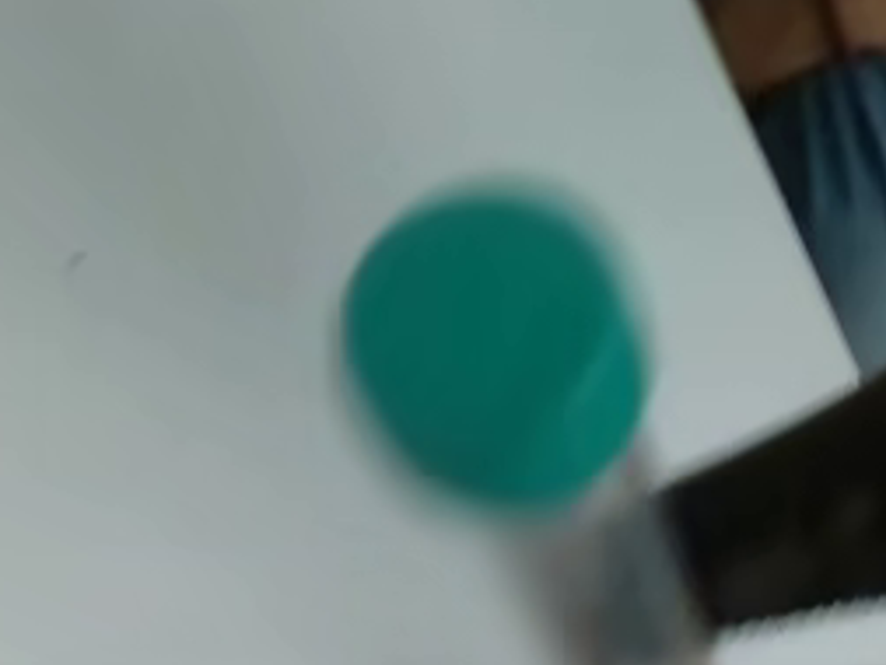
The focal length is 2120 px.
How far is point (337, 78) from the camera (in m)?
0.48
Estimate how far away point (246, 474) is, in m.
0.42
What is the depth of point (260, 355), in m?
0.44
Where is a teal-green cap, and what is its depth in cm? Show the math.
Location: (499, 362)
Opposite edges: (424, 205), (572, 499)
Apparent size = sqrt((572 - 424)^2 + (499 - 205)^2) = 329 px
True size ≈ 2.1 cm
Distance = focal length * true size / apparent size = 2120 * 2.1 / 329 = 13.5 cm
